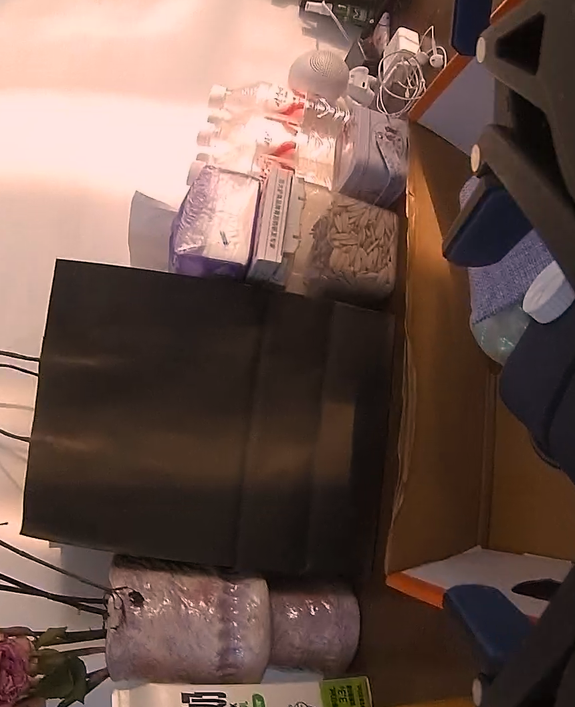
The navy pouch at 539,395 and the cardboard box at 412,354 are 128 mm apart.
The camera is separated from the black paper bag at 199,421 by 434 mm.
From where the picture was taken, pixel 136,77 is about 605 mm away.
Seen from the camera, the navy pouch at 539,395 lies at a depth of 170 mm.
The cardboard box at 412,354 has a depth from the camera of 295 mm.
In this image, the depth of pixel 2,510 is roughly 464 mm.
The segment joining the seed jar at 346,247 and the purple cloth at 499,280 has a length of 272 mm.
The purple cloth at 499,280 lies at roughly 225 mm from the camera.
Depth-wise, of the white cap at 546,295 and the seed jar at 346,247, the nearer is the white cap.
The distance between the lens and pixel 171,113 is 605 mm.
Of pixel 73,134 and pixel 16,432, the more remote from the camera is pixel 73,134.
